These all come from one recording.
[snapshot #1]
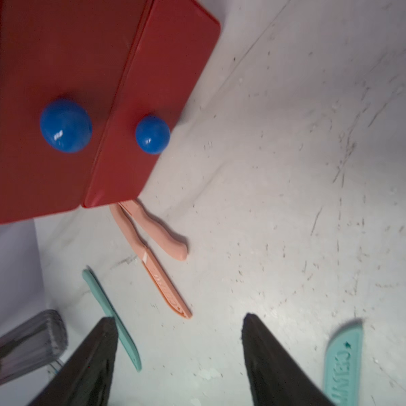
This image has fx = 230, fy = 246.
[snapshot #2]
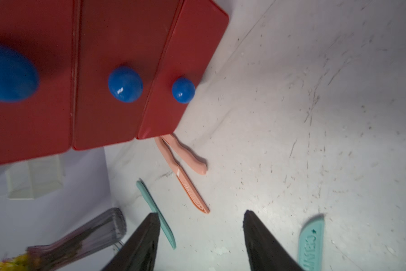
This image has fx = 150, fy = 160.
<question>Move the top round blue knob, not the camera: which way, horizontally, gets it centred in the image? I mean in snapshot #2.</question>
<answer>right</answer>
